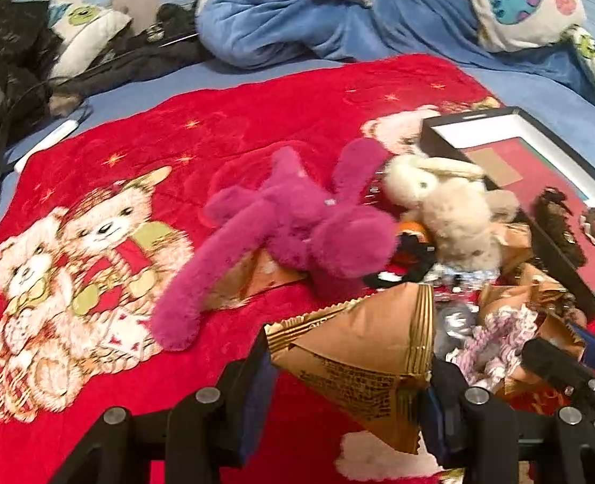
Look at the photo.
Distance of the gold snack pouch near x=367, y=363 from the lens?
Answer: Somewhere near 8.1 cm.
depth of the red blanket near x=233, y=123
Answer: The depth is 47.3 cm.
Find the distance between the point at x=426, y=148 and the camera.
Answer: About 39.5 cm.
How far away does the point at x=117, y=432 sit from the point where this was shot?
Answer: Roughly 6.1 cm.
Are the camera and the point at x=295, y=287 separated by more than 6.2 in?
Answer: Yes
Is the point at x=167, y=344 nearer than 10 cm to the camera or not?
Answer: No
